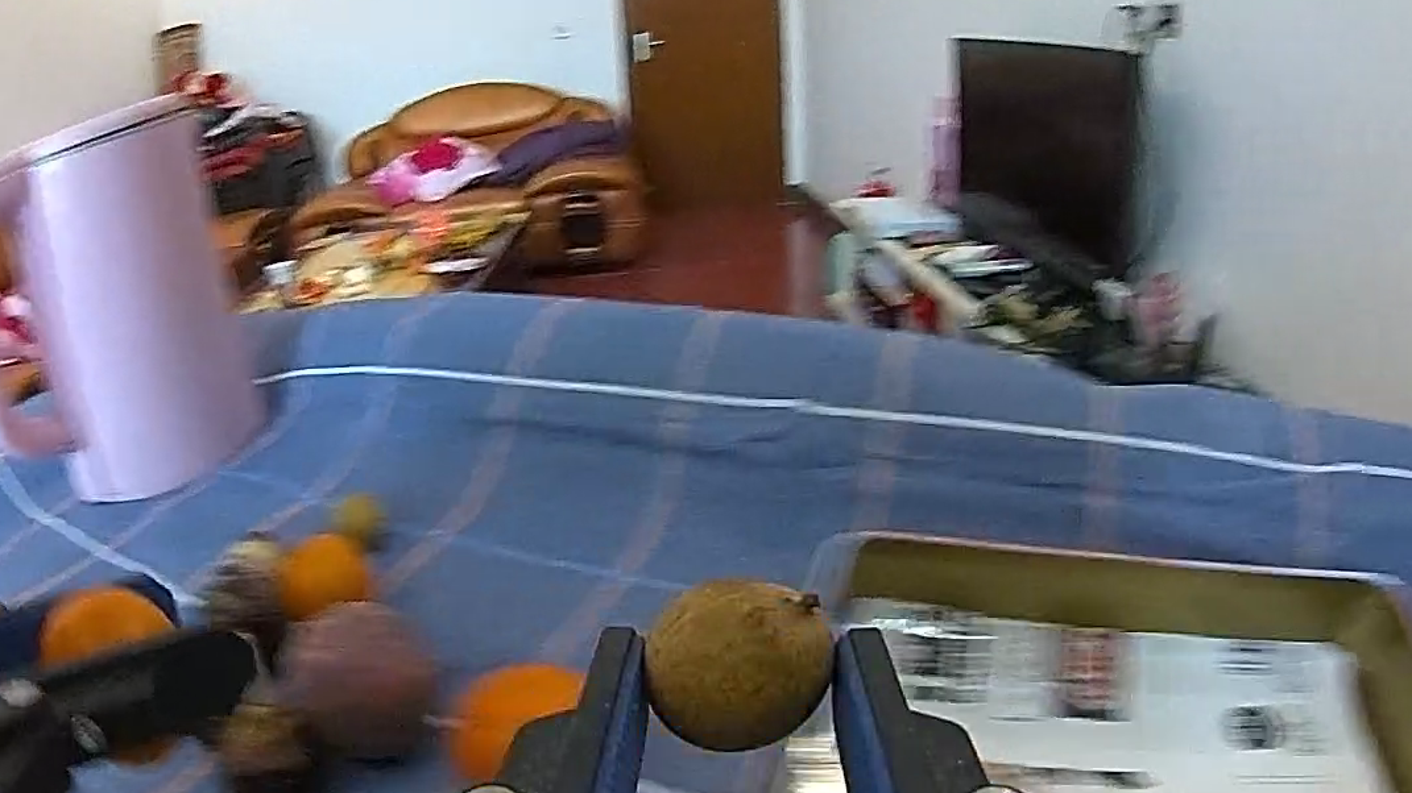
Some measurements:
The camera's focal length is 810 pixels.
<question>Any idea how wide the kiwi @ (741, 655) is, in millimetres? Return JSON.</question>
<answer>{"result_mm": 25}</answer>
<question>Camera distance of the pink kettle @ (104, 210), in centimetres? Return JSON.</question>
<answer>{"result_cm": 31.5}</answer>
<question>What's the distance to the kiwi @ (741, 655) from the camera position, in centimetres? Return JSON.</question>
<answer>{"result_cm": 10.6}</answer>
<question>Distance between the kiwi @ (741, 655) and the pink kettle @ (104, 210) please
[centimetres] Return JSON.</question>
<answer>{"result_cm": 41.7}</answer>
